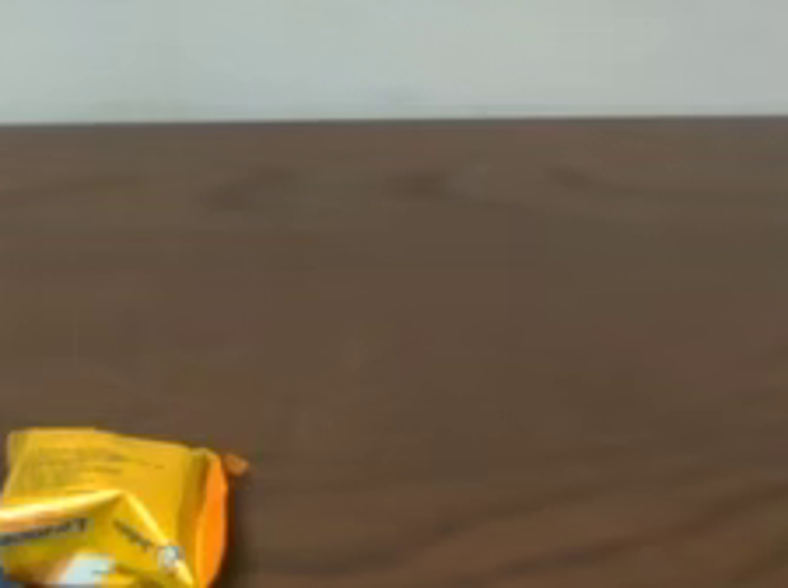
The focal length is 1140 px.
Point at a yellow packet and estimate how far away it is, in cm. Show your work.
Location: (103, 523)
Endpoints: (2, 497), (223, 532)
Span in pixels = √((223 − 2)² + (532 − 497)²) = 224 px
Real span ≈ 6.1 cm
Depth = focal length × real span / span in pixels = 1140 × 6.1 / 224 = 31.0 cm
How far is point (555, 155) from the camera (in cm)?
57.2
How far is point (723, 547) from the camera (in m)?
0.336
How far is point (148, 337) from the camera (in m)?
0.431
